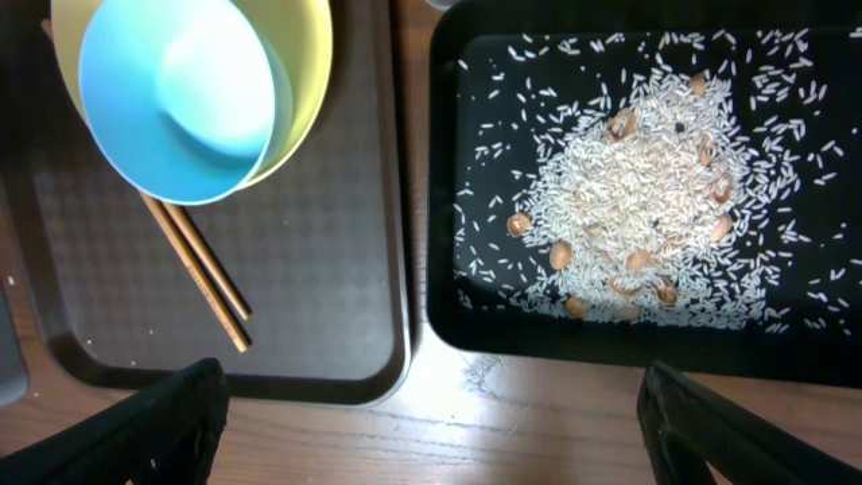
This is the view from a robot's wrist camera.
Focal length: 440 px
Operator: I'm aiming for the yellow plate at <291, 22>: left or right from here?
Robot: left
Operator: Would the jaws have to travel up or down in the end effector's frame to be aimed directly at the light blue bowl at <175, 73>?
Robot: up
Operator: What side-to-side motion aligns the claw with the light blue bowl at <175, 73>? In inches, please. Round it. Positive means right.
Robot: -6
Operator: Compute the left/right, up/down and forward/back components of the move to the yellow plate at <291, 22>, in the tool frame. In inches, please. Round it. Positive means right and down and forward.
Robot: (-3, -3, 9)
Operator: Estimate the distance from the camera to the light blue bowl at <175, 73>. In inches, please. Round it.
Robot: 11
